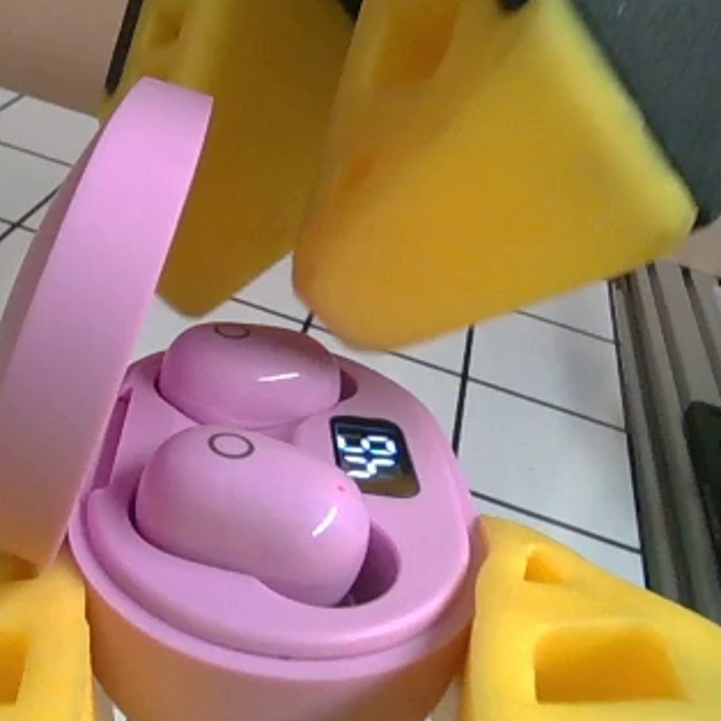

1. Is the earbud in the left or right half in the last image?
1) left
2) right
1
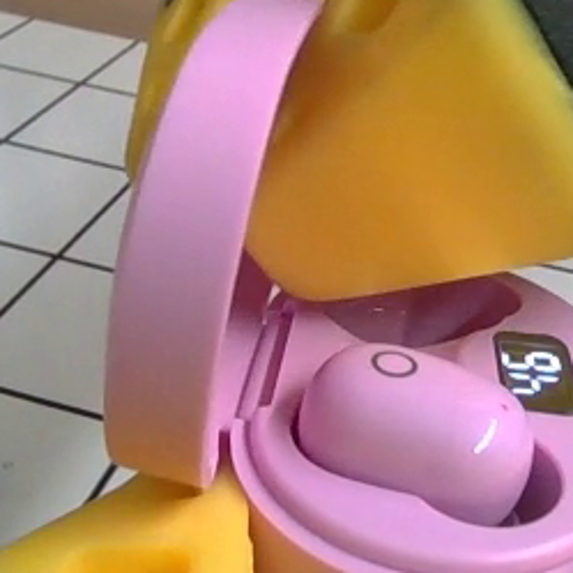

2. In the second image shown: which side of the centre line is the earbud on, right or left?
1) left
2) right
2
